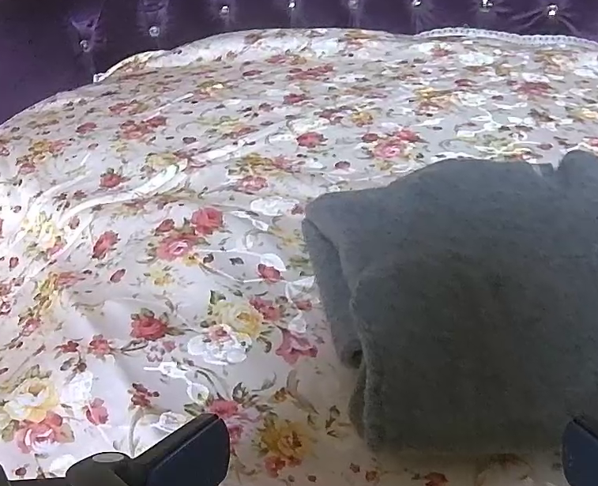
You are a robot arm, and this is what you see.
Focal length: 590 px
Question: Locate the flowered sheet and estimate the distance from the camera (centimetres). Write 'N/A' for anything that's not in the picture.
Answer: (103, 267), 37.8 cm

Question: Quick one: depth of the spot at pixel (139, 58)?
Answer: 78.2 cm, roughly.

Question: Estimate how far from the lens the grey fleecy garment near (530, 307) is. Write 'N/A' for anything that's not in the picture.
Answer: About 22.8 cm.

Question: Assess if the spot at pixel (415, 162) is at a larger distance from the camera than the spot at pixel (487, 390).
Answer: Yes

